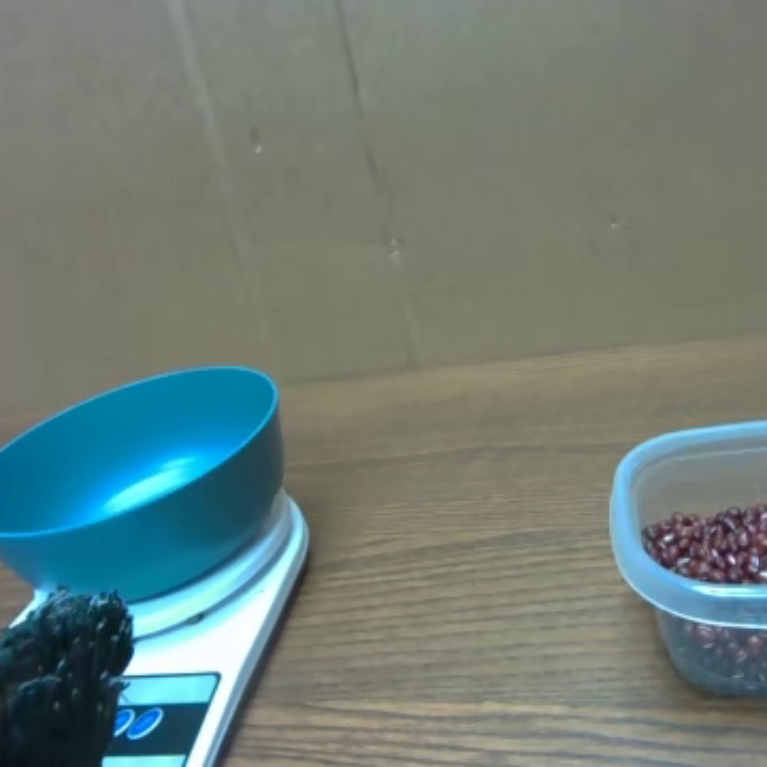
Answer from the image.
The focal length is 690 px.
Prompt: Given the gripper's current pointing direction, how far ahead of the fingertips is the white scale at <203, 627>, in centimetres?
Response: 19.0 cm.

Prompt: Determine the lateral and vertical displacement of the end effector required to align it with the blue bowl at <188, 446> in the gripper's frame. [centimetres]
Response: 18.7 cm to the left / 15.7 cm down.

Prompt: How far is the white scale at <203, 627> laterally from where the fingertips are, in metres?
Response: 0.135 m to the left.

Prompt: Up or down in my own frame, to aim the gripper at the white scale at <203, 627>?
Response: Down.

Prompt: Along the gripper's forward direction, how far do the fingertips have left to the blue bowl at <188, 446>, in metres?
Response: 0.323 m.

